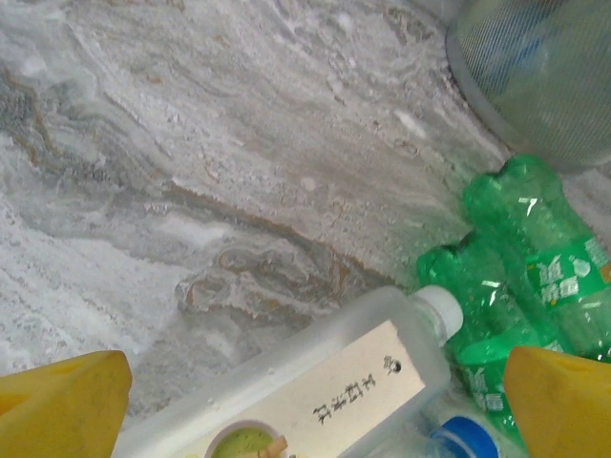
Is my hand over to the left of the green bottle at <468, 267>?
yep
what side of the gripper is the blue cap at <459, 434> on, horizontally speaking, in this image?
right
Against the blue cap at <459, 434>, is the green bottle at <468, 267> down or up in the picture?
up
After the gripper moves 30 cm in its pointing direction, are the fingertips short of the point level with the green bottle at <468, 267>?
nope
